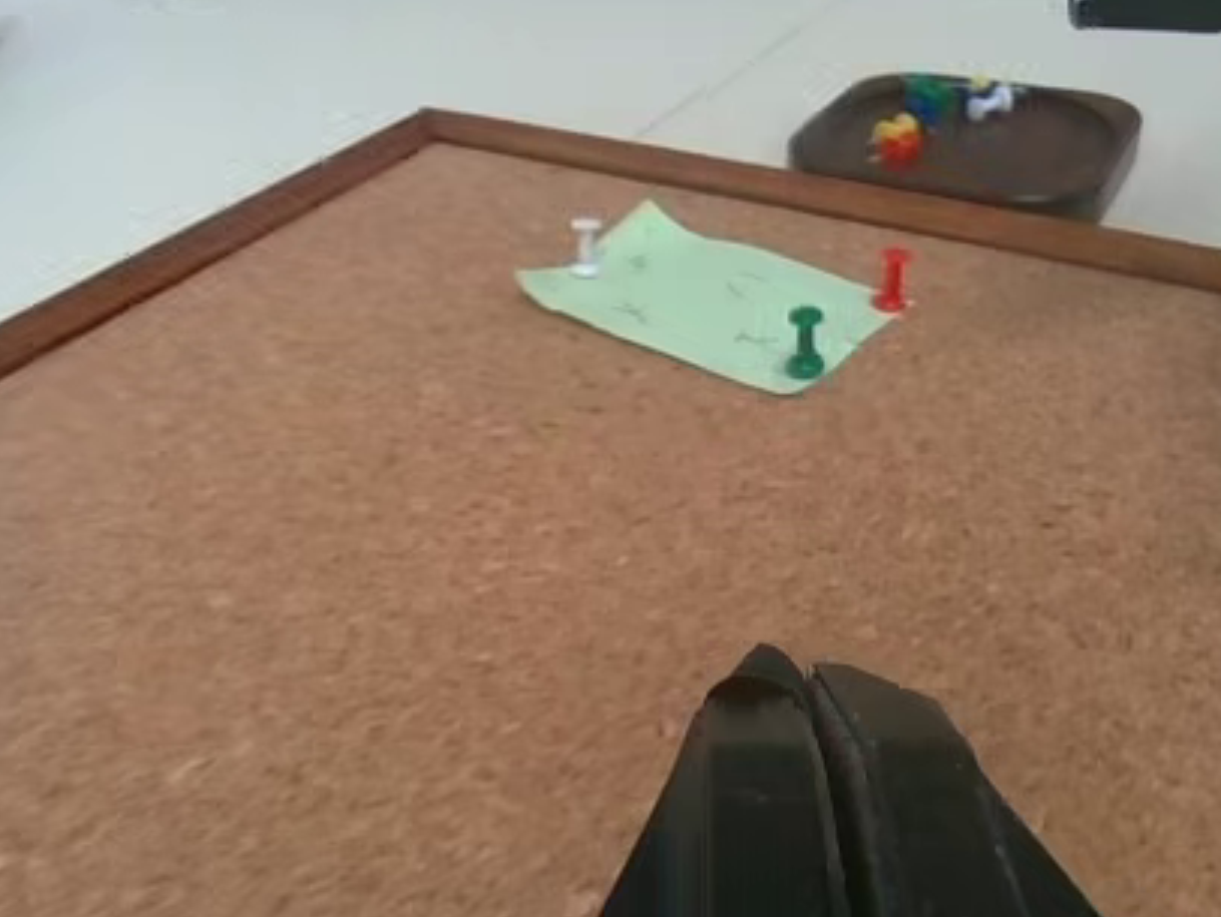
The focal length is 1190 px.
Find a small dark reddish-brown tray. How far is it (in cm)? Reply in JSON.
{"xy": [966, 142], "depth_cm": 32.8}
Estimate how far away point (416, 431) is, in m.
0.22
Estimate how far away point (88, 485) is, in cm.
21.1
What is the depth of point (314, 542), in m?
0.20
